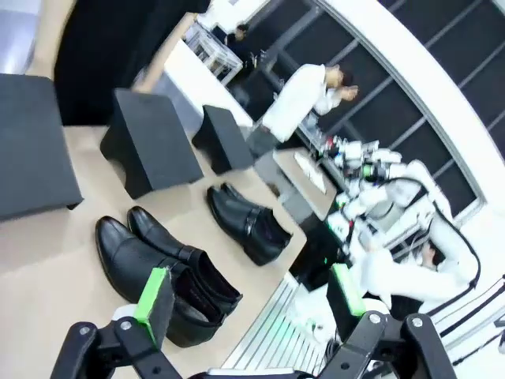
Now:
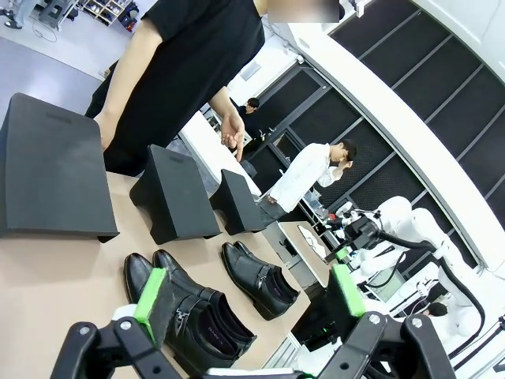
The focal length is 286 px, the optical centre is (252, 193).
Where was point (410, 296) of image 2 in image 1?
[410, 228]
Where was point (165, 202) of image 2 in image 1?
[136, 152]
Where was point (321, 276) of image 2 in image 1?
[318, 208]
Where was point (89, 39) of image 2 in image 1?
out of view
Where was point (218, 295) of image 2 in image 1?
[198, 254]
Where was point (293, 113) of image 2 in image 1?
[284, 35]
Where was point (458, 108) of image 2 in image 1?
[458, 38]
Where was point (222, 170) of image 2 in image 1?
[204, 107]
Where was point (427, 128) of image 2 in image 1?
[427, 52]
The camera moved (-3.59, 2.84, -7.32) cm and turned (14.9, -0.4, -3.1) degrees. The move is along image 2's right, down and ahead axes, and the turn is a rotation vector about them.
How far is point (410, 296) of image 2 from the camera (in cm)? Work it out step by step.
Same point in image 1: (410, 228)
Lens distortion: too large to triangulate
Depth by eye ~ 238.5 cm
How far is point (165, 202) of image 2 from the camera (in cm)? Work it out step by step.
Same point in image 1: (136, 152)
Lens distortion: too large to triangulate
Depth by eye ~ 63.7 cm
